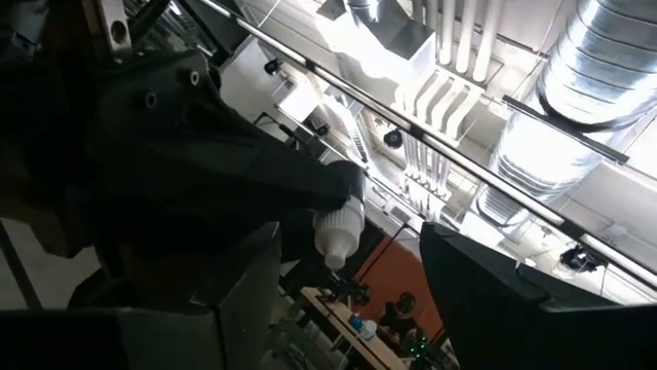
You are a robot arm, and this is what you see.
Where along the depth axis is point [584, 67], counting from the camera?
1.52 metres
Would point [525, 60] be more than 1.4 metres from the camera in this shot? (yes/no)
Yes
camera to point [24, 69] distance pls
0.11 metres
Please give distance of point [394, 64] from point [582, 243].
1.86 metres
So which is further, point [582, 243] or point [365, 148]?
Point [365, 148]
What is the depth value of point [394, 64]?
2.59 metres
